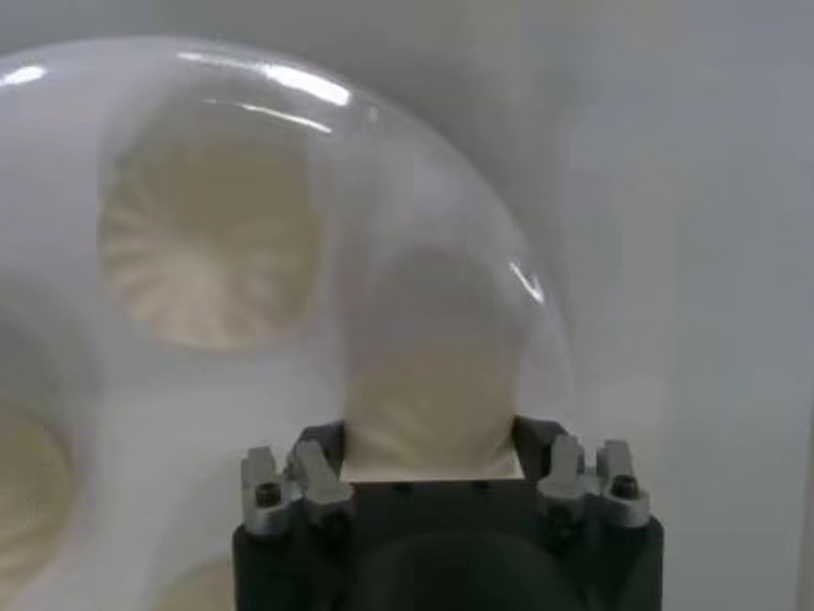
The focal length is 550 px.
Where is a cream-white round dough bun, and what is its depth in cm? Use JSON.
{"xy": [208, 231], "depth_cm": 22.8}
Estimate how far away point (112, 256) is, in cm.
20.6
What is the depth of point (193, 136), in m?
0.219
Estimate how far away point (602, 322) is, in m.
0.276
